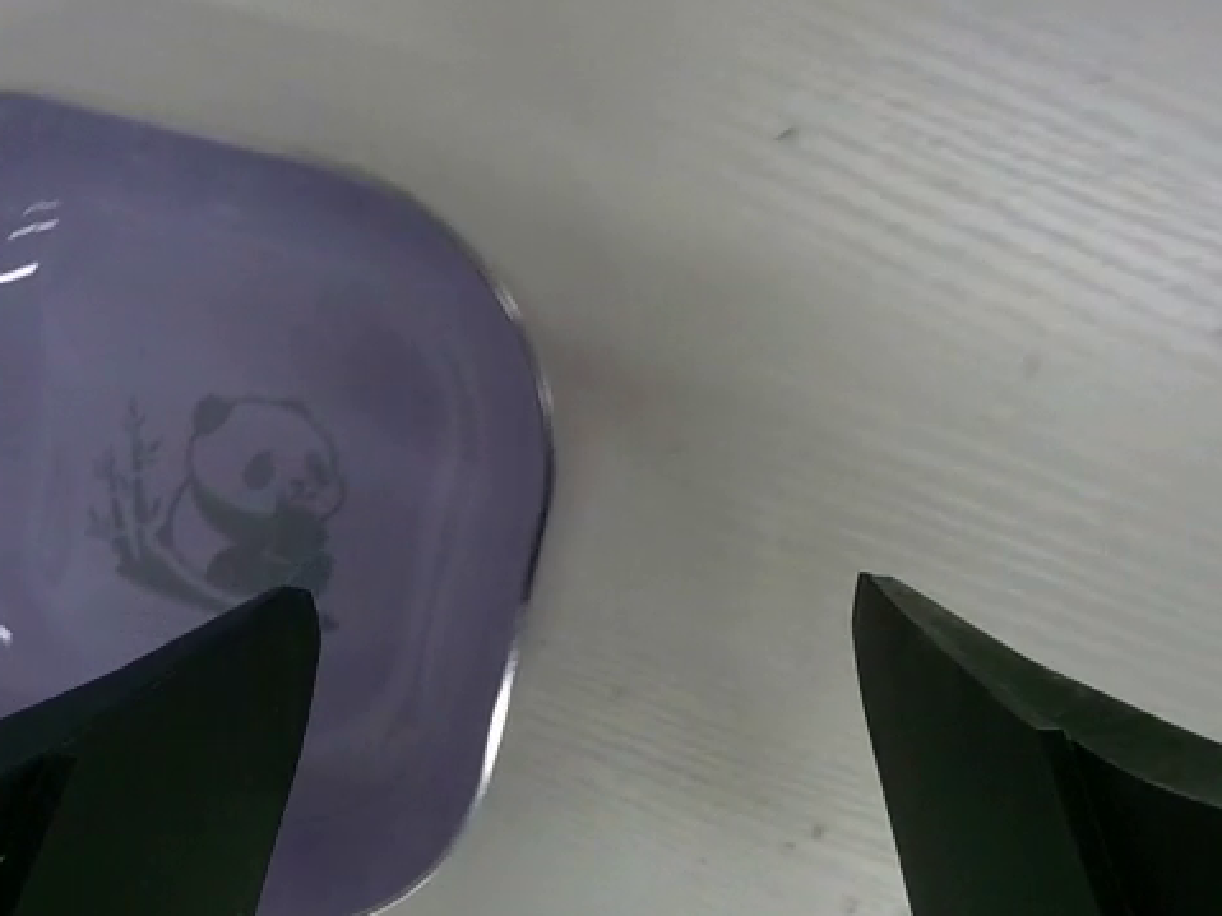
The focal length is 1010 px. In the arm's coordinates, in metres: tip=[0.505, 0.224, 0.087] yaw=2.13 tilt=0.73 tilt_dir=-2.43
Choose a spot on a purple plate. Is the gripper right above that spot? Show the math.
Purple plate: pixel (136, 376)
Where the gripper would land: (629, 530)
Error right in the picture ≈ -0.104 m
Error up in the picture ≈ 0.031 m
Picture right, in the arm's axes = (cos(yaw), sin(yaw)) = (cos(2.13), sin(2.13)) = (-0.531, 0.848)
Picture up, in the arm's axes = (-sin(yaw), cos(yaw)) = (-0.848, -0.531)
Move = error right × picture right + error up × picture up = -0.104 × (-0.531, 0.848) + 0.031 × (-0.848, -0.531) = (0.029, -0.105) m
Goal = tip + move = (0.505, 0.224) + (0.029, -0.105) = (0.534, 0.119) m
Distance to move = √(0.029² + (-0.105)²) = 0.109 m
Lined up (within 0.02 m)? 0.109 ≥ 0.02, so no
